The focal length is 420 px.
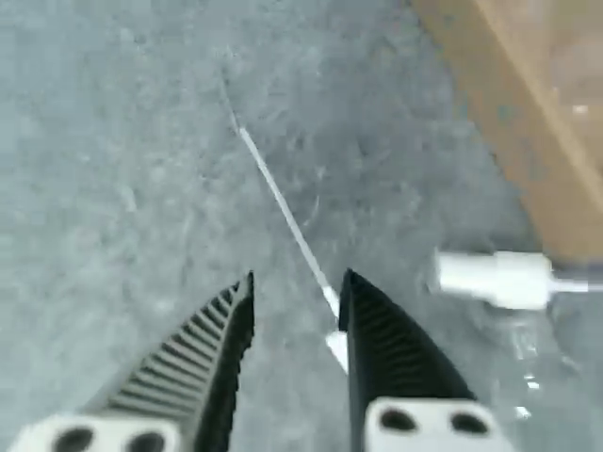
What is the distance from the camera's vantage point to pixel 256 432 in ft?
0.61

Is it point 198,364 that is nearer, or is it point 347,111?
point 198,364

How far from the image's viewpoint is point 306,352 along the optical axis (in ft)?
0.61

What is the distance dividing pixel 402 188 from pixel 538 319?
0.08 meters

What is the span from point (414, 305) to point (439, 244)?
0.03m

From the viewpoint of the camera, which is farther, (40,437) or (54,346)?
(54,346)

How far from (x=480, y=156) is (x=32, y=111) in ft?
0.74

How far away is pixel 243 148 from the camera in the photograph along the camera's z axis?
0.21m

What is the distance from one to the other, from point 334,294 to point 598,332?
10.8 centimetres

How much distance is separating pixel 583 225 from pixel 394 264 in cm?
7.5

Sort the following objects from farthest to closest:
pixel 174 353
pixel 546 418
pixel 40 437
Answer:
1. pixel 546 418
2. pixel 174 353
3. pixel 40 437

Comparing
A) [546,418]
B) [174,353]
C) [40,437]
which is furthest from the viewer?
[546,418]

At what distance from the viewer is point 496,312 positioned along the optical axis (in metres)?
0.18

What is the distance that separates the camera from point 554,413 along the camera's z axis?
17.3cm

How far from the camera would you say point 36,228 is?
0.717 ft

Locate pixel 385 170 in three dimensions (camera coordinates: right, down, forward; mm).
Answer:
(39, -27, 195)

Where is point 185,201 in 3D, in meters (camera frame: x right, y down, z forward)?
(-0.057, -0.014, 0.208)

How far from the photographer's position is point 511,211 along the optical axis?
7.35 inches

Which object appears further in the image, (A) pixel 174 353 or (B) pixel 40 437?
(A) pixel 174 353

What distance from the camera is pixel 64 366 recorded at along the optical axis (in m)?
0.21

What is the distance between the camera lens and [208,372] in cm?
9.0

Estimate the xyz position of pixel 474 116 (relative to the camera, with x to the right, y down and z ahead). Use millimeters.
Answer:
(80, -53, 197)

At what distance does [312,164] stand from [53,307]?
0.15 metres
